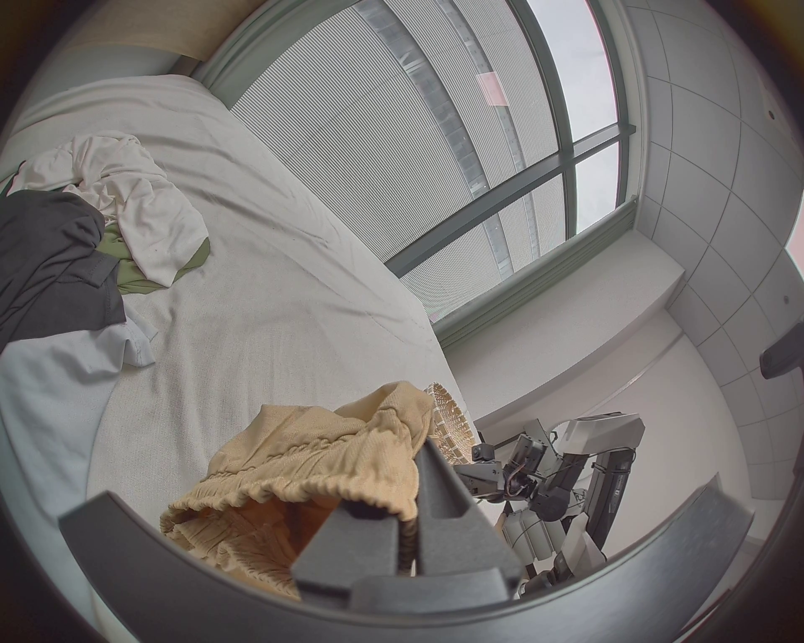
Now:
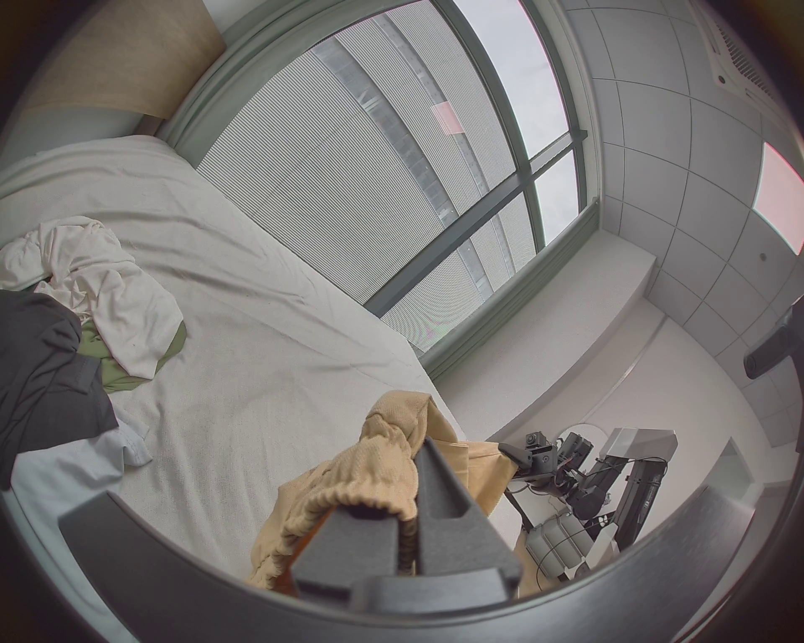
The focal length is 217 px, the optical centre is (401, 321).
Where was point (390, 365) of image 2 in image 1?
[404, 322]
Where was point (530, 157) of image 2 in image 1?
[574, 140]
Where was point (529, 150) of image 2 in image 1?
[575, 133]
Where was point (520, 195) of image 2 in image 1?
[558, 177]
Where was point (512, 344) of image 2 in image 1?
[526, 327]
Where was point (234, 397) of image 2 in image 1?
[250, 317]
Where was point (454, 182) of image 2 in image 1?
[490, 155]
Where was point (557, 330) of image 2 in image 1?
[574, 321]
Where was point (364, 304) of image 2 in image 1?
[384, 263]
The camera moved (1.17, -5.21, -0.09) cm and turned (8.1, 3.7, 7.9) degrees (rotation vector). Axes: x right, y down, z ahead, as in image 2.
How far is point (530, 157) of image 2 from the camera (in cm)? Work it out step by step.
Match in image 1: (574, 140)
Lens distortion: too large to triangulate
Depth ≈ 135.6 cm
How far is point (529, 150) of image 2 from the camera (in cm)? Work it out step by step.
Match in image 1: (575, 133)
Lens distortion: too large to triangulate
Depth ≈ 131.7 cm
